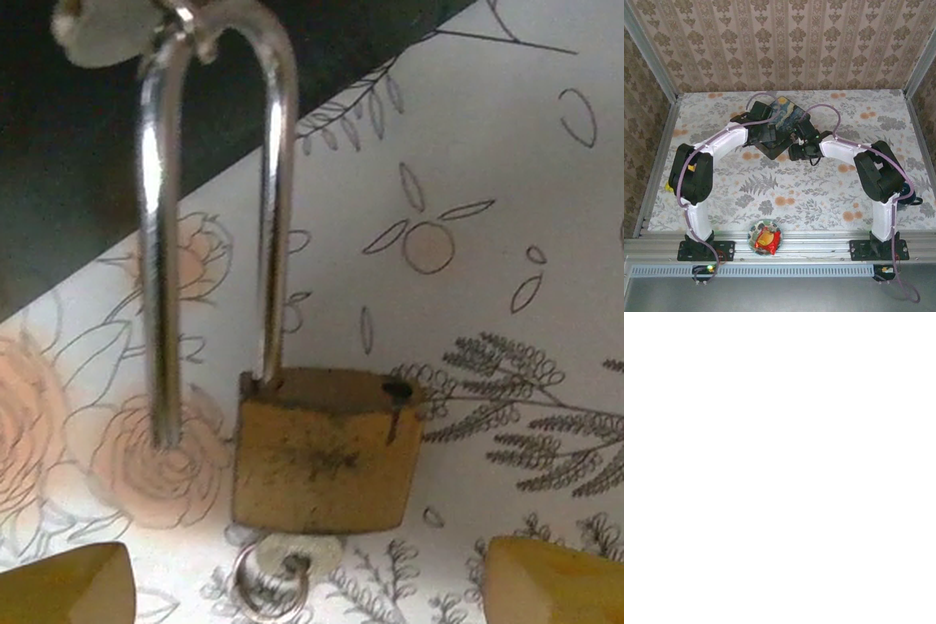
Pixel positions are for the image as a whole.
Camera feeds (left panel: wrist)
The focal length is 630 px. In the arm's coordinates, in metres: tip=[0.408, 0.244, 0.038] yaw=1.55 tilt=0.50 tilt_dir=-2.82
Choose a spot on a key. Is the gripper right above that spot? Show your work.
Key: pixel (268, 565)
Going straight down, the gripper lands at: (319, 552)
Error right in the image ~ -0.012 m
Error up in the image ~ -0.008 m
Image right, in the arm's axes = (cos(yaw), sin(yaw)) = (cos(1.55), sin(1.55)) = (0.021, 1.000)
Image up, in the arm's axes = (-sin(yaw), cos(yaw)) = (-1.000, 0.021)
Move = error right * image right + error up * image up = -0.012 * (0.021, 1.000) + (-0.008) * (-1.000, 0.021) = (0.008, -0.012) m
Target = tip + move = (0.408, 0.244) + (0.008, -0.012) = (0.416, 0.232) m
Distance to move = sqrt(0.008**2 + (-0.012)**2) = 0.014 m
Lined up (within 0.02 m)? 0.014 < 0.02, so yes
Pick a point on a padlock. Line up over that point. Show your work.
Padlock: pixel (321, 452)
Going straight down, the gripper lands at: (319, 552)
Error right in the image ~ 0.002 m
Error up in the image ~ 0.017 m
Image right, in the arm's axes = (cos(yaw), sin(yaw)) = (cos(1.55), sin(1.55)) = (0.021, 1.000)
Image up, in the arm's axes = (-sin(yaw), cos(yaw)) = (-1.000, 0.021)
Move = error right * image right + error up * image up = 0.002 * (0.021, 1.000) + 0.017 * (-1.000, 0.021) = (-0.017, 0.002) m
Target = tip + move = (0.408, 0.244) + (-0.017, 0.002) = (0.391, 0.246) m
Distance to move = sqrt((-0.017)**2 + 0.002**2) = 0.017 m
Lined up before the move (within 0.02 m)? 0.017 < 0.02, so yes
